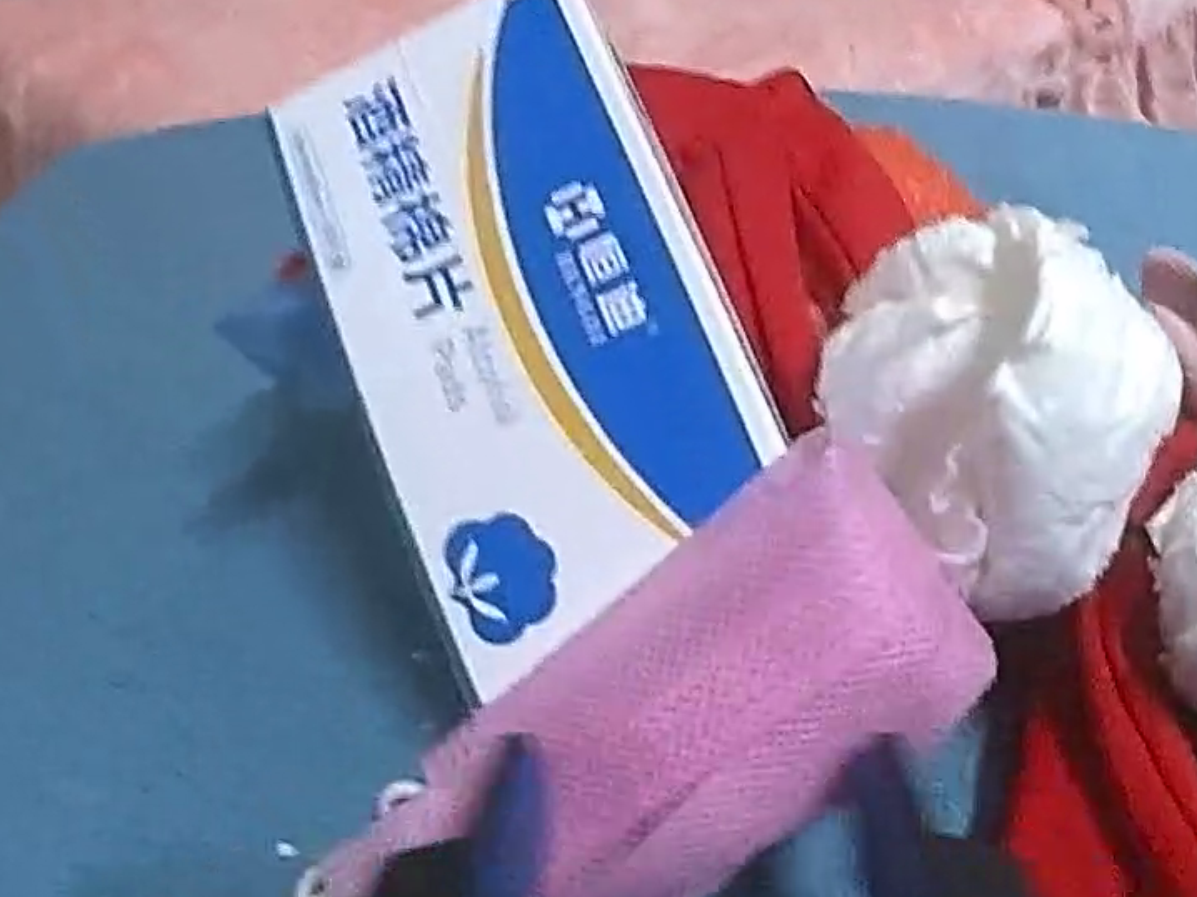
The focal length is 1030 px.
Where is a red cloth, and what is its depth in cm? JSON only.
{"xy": [1122, 791], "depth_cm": 13.7}
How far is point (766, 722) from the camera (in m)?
0.114
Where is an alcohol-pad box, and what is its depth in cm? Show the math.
Pixel: (567, 399)
Endpoints: (364, 401), (702, 249)
Size in pixels = √((702 - 364)² + (401 - 249)²) = 371 px
Physical size ≈ 5.4 cm
Depth = focal length · physical size / size in pixels = 1030 · 5.4 / 371 = 15.0 cm
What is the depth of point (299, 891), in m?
0.130
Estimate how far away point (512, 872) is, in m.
0.097
